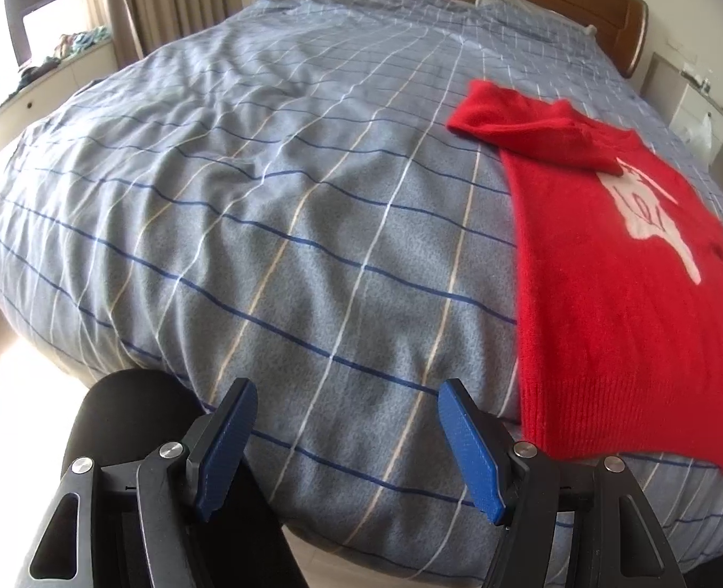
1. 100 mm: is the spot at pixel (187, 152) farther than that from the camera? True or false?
true
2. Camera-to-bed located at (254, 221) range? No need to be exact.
Close to 184 mm.
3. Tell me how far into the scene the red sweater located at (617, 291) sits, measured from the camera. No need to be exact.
Depth: 169 mm.
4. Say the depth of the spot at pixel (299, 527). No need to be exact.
Estimated at 145 mm.
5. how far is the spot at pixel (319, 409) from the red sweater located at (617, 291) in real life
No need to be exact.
It's about 198 mm.
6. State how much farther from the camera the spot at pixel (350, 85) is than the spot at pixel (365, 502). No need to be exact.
Around 182 mm, I think.
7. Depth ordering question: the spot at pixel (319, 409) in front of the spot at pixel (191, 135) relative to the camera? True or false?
true
